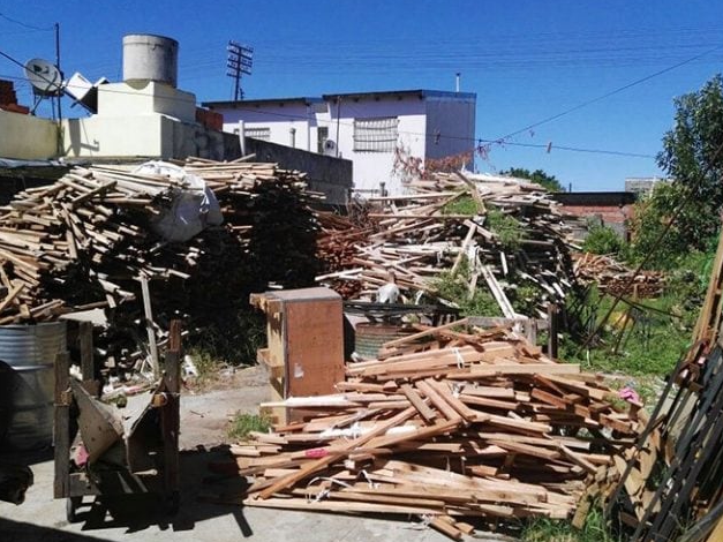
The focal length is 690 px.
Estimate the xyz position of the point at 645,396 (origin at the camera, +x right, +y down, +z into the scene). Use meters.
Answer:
(3.62, 1.60, 8.70)

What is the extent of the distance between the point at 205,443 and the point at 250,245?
5.40m

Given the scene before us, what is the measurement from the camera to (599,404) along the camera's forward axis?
5779 mm

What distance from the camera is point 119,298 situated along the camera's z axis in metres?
9.40

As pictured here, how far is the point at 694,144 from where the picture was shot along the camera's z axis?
2096cm

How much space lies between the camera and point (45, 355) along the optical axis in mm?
6967

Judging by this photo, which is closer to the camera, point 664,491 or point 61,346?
point 664,491

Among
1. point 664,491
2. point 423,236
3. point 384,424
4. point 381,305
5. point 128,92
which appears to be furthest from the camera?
point 128,92

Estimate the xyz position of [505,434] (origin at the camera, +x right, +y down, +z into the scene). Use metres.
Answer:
(1.17, 1.33, 5.56)

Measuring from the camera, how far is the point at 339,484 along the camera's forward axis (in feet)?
18.5

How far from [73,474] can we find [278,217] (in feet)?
27.2

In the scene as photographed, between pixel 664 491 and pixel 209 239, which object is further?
pixel 209 239

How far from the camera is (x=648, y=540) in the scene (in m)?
4.36

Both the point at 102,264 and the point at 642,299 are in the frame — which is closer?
the point at 102,264

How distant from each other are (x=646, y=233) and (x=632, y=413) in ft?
57.4

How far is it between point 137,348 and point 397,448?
5.40m

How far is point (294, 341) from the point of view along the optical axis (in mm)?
6977

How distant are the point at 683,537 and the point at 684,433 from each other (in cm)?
104

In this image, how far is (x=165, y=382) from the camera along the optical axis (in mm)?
5337

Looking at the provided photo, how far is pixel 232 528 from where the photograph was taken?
526cm

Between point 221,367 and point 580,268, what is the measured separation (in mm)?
12540

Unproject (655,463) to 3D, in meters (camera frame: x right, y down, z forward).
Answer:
(2.21, 1.44, 5.12)

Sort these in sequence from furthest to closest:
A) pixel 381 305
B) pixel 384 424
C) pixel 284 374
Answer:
pixel 381 305, pixel 284 374, pixel 384 424
